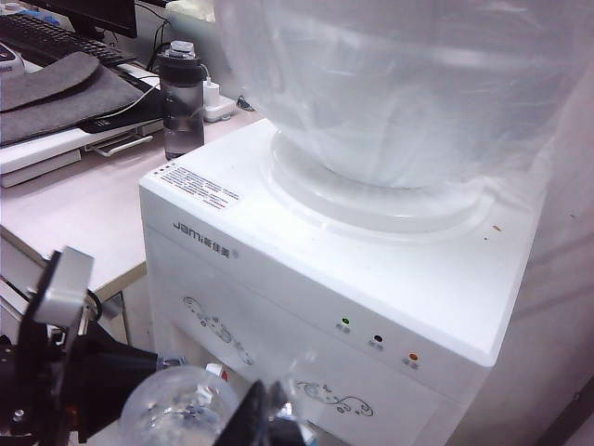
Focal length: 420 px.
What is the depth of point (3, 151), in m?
0.619
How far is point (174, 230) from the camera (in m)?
0.343
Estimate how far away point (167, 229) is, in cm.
34.6
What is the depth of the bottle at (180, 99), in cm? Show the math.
Real span ≈ 6.3 cm
Opposite edges: (164, 101), (202, 97)
Span in the image = √((202 − 164)² + (101 − 97)²) = 38 px
Depth = focal length × real span ÷ span in the image = 420 × 6.3 ÷ 38 = 69.6 cm
